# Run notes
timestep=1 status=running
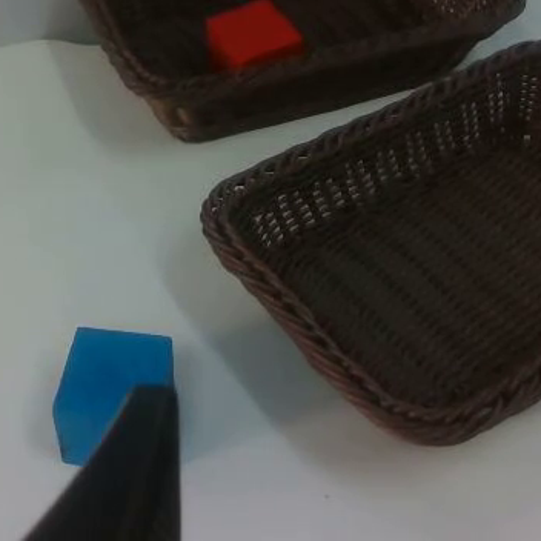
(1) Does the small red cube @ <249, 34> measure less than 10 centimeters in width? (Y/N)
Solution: Y
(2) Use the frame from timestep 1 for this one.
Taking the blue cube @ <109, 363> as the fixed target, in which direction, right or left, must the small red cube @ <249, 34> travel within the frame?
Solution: left
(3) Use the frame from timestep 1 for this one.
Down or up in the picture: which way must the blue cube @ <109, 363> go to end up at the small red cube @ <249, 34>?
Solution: up
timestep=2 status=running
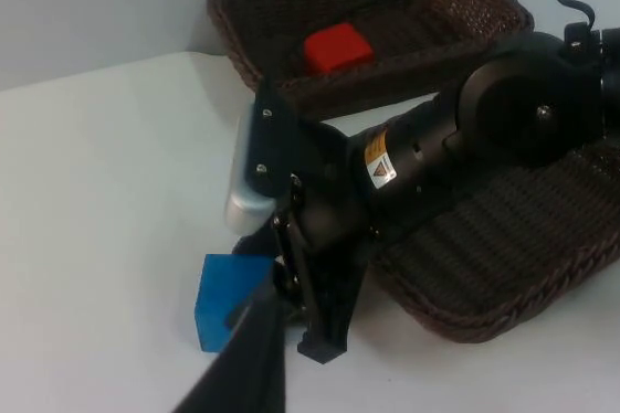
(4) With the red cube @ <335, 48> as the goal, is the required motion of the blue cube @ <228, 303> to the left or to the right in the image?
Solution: right
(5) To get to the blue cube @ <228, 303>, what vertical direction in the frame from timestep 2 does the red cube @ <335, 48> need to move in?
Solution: down
